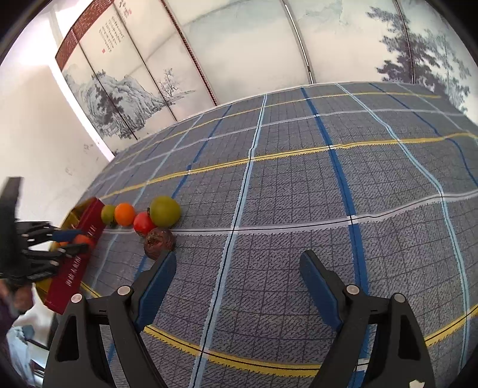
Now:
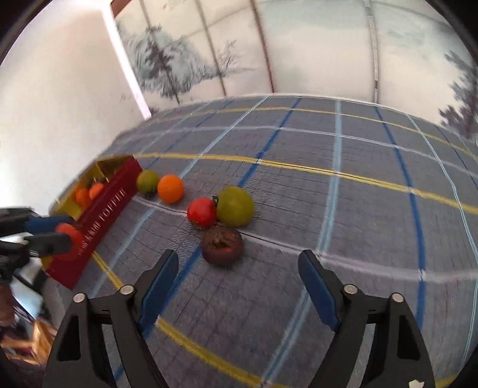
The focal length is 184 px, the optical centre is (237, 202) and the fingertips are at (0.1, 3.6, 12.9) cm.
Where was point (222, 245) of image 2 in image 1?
[155, 241]
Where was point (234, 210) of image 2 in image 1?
[162, 213]
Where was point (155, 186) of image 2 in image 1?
[114, 215]
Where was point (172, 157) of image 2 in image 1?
[128, 190]
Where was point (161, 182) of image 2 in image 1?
[116, 211]
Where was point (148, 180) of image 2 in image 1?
[108, 212]
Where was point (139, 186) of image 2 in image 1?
[103, 219]
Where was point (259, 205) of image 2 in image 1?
[187, 206]
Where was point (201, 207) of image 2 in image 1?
[142, 219]
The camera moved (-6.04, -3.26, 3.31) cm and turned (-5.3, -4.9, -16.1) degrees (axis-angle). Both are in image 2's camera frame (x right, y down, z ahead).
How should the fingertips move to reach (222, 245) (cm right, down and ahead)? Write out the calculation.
In image 1: (155, 241)
Lens distortion: too large to triangulate
Depth by eye ≈ 14.0 cm
Right of the camera = (x − centre x) × depth / focal length = (222 − 237) × 14.0 / 184 = -1.1 cm
Down from the camera = (y − centre y) × depth / focal length = (245 − 202) × 14.0 / 184 = 3.3 cm
Offset = (right, down, depth) − fingertips = (-1.1, 3.3, 14.0) − (0.1, 3.6, 12.9) = (-1.2, -0.3, 1.1) cm
Is that point where the fingertips would close? maybe
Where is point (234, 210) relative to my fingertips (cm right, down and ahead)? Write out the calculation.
In image 1: (162, 213)
Lens distortion: too large to triangulate
Depth by eye ≈ 15.5 cm
Right of the camera = (x − centre x) × depth / focal length = (234 − 237) × 15.5 / 184 = -0.3 cm
Down from the camera = (y − centre y) × depth / focal length = (210 − 202) × 15.5 / 184 = 0.7 cm
Offset = (right, down, depth) − fingertips = (-0.3, 0.7, 15.5) − (0.1, 3.6, 12.9) = (-0.4, -2.9, 2.6) cm
Is that point where the fingertips would close? no
